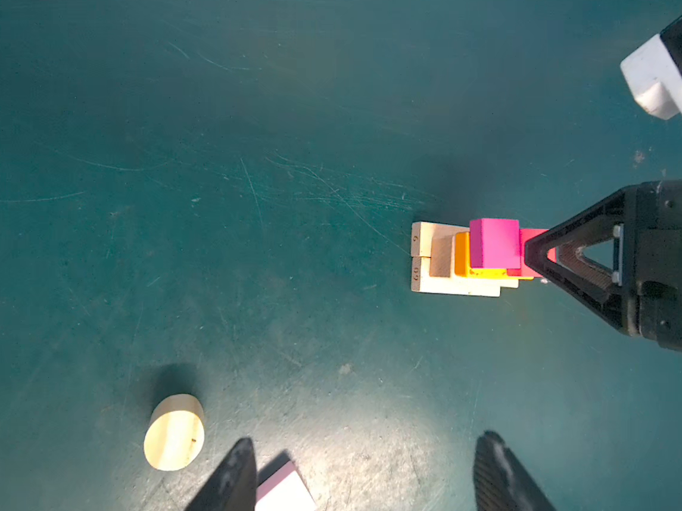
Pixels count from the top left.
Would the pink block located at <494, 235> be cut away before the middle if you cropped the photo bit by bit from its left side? No.
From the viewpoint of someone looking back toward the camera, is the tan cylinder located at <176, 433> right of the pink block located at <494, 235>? Yes.
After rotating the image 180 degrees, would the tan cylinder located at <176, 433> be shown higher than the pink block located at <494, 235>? Yes.
